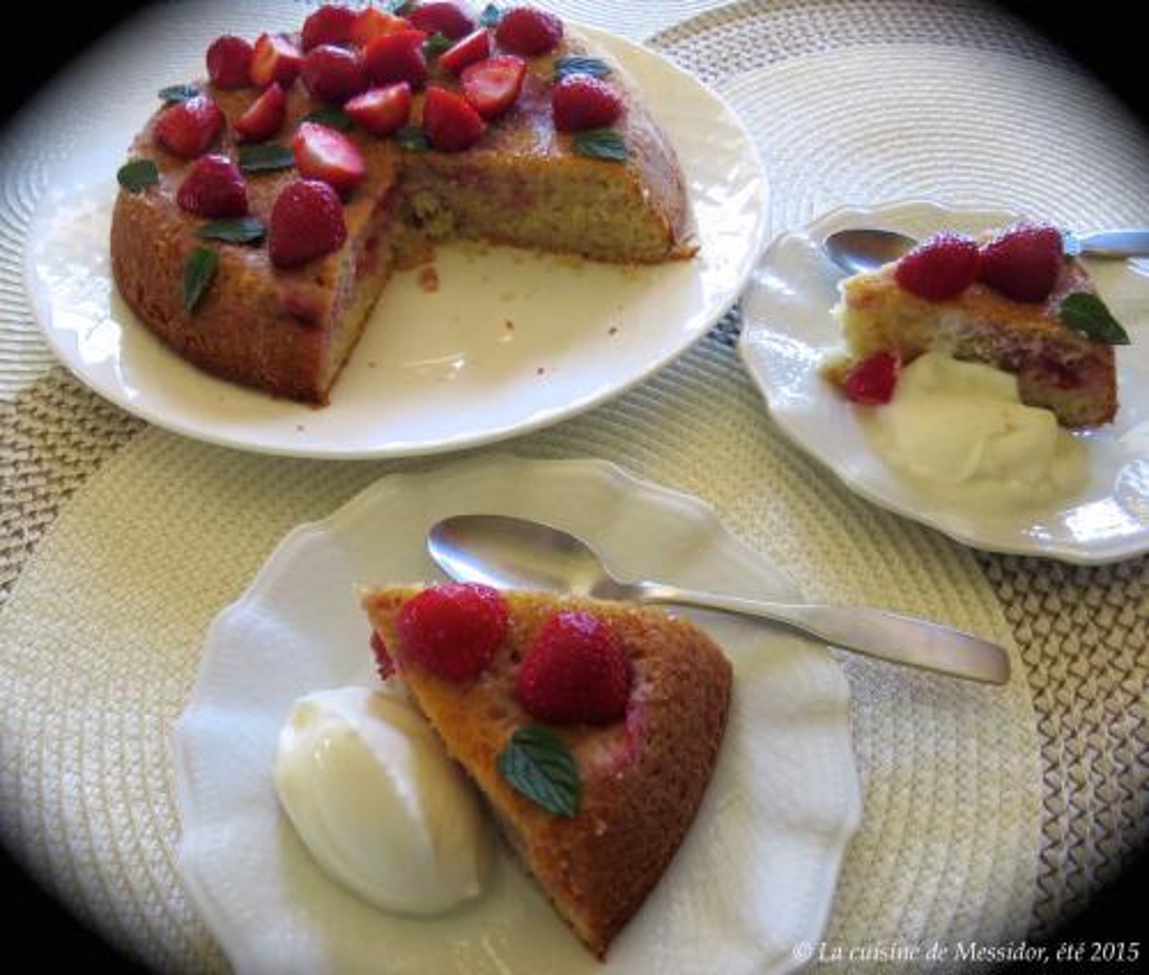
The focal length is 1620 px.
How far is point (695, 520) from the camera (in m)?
0.49
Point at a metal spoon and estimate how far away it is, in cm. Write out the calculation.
Location: (589, 576)
Edge pixels: (428, 539), (1007, 663)
Apparent size = sqrt((1007 - 428)^2 + (663 - 539)^2) = 592 px
Physical size: about 17.9 cm
Depth = focal length * physical size / apparent size = 1620 * 17.9 / 592 = 49.0 cm
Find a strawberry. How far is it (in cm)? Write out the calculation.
Location: (575, 672)
Edge pixels: (568, 723), (582, 612)
Apparent size = sqrt((582 - 568)^2 + (723 - 612)^2) = 112 px
Physical size: about 3.0 cm
Depth = focal length * physical size / apparent size = 1620 * 3.0 / 112 = 43.4 cm
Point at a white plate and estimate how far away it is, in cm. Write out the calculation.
Location: (419, 332)
Edge pixels: (54, 346), (750, 270)
Apparent size = sqrt((750 - 54)^2 + (346 - 270)^2) = 700 px
Physical size: about 24.7 cm
Depth = focal length * physical size / apparent size = 1620 * 24.7 / 700 = 57.2 cm
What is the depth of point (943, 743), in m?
0.47
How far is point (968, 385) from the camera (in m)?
0.54
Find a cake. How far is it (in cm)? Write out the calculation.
Location: (589, 720)
Edge pixels: (437, 587), (676, 849)
Apparent size = sqrt((676 - 437)^2 + (849 - 587)^2) = 355 px
Physical size: about 9.6 cm
Depth = focal length * physical size / apparent size = 1620 * 9.6 / 355 = 43.8 cm
